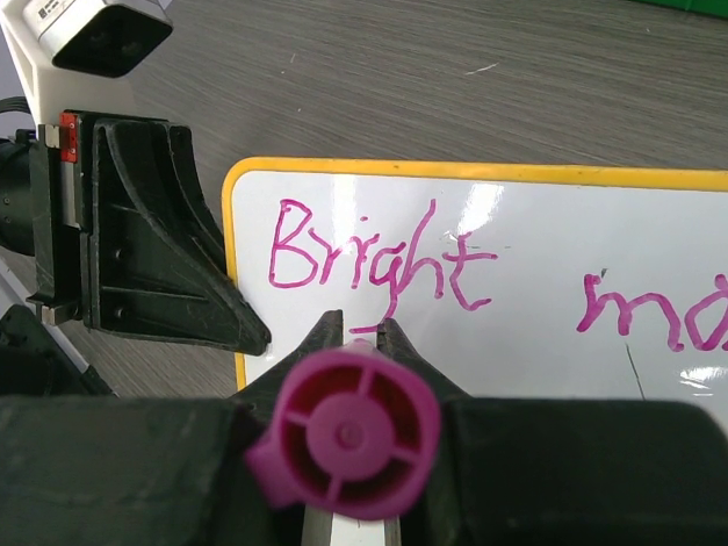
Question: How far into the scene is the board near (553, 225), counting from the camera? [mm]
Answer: Estimated at 149 mm.

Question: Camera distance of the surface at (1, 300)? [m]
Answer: 0.458 m or so.

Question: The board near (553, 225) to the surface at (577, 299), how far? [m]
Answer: About 0.026 m, straight-line.

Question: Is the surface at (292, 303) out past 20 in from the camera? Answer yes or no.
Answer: No.

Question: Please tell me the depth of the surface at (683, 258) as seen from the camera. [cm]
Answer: 13.5 cm or so.

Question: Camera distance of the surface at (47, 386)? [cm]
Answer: Maybe 36.9 cm.

